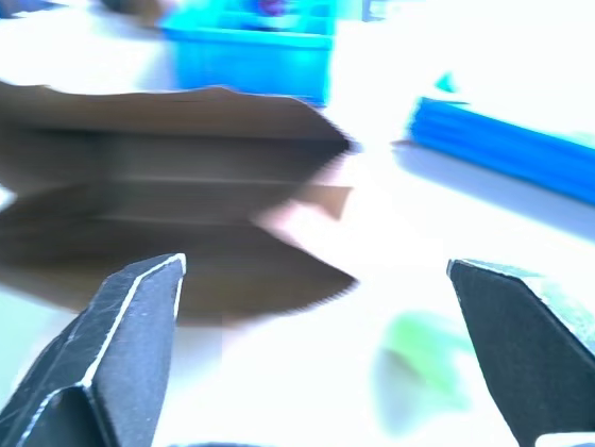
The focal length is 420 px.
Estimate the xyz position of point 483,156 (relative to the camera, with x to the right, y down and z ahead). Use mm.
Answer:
(151, -54, 344)

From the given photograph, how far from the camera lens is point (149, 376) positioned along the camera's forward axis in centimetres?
7.5

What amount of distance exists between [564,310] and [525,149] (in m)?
0.292

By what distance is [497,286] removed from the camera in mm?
85

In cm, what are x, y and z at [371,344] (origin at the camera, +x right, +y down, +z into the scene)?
(3.5, 5.8, 20.2)

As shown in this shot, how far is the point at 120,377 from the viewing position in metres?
0.064

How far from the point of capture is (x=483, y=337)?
0.090 meters

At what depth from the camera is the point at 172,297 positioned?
0.094m

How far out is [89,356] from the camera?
5.9 cm

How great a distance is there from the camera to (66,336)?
0.063 metres

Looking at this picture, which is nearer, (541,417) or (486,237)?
(541,417)

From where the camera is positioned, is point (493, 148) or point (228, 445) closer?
point (228, 445)

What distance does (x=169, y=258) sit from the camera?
0.312ft

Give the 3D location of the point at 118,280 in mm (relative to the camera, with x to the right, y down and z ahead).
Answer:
(-34, 11, 77)

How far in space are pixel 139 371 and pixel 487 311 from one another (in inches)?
2.74

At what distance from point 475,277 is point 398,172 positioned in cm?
26.0

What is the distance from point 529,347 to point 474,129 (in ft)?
0.975

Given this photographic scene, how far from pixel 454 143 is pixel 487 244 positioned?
10.6cm

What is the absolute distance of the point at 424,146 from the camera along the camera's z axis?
373 millimetres

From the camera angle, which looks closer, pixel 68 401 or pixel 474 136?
pixel 68 401

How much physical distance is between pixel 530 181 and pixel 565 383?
316mm
